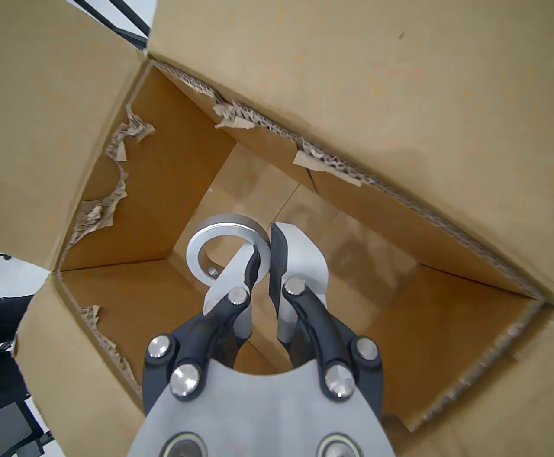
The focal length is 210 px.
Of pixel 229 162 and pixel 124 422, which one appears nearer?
pixel 124 422

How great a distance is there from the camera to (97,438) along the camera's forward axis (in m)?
0.155

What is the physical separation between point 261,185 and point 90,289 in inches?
9.00

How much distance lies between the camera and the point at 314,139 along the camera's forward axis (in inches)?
4.55

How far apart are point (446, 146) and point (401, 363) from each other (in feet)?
0.496

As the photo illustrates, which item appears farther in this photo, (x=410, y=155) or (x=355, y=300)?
(x=355, y=300)

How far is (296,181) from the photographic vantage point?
27.5 centimetres

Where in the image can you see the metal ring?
[225, 225]

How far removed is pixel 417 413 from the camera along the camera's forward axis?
0.355ft

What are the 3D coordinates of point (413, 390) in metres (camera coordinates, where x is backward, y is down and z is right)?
(-0.123, 0.101, 0.085)

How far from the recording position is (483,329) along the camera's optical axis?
4.18 inches

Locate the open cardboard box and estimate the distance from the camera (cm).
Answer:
(163,172), 23.6 cm

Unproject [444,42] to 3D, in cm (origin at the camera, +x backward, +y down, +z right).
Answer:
(-8.7, -8.5, 7.8)

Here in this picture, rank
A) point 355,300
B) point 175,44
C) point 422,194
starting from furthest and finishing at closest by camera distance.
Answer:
point 355,300, point 175,44, point 422,194

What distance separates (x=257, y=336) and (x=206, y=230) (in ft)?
0.759

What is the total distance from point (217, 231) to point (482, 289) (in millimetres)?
168

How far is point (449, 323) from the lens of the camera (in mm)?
135

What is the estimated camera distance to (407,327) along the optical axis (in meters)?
0.178

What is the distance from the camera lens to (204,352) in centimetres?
6.3
